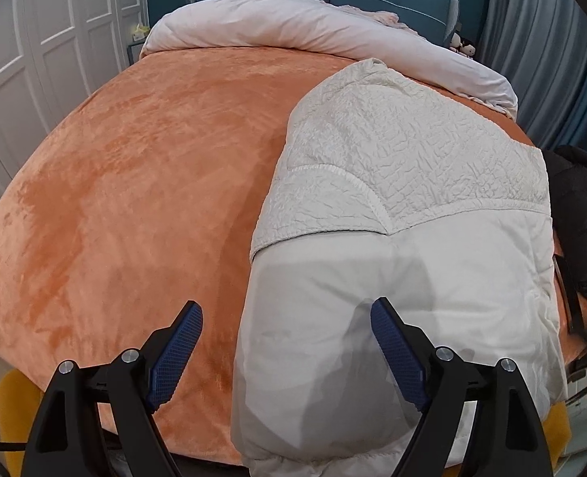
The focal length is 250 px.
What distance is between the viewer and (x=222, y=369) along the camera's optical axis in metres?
0.174

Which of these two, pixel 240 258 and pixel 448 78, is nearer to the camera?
pixel 240 258

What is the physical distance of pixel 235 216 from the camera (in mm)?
265

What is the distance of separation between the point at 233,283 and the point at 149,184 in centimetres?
18.4

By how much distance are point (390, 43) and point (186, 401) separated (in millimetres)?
1056

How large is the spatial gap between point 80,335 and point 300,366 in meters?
0.217

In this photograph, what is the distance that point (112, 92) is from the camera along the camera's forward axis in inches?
18.56

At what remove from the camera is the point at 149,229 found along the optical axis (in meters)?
0.242

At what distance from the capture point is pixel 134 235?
0.771 feet

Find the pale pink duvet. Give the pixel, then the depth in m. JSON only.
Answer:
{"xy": [326, 35], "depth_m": 0.672}

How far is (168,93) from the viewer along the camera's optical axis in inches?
17.77

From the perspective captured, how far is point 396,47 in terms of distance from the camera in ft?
2.136

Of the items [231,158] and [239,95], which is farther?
[239,95]

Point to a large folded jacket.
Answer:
(398, 258)

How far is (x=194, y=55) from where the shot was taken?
66.0cm

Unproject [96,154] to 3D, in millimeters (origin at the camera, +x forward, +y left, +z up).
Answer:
(311, 333, 143)

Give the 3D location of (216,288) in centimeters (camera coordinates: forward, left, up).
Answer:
(21.5, 6.8, -4.4)

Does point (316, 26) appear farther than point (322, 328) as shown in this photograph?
Yes

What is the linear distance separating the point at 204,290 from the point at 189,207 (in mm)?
105

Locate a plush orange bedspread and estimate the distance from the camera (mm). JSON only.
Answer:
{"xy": [131, 193], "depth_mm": 269}
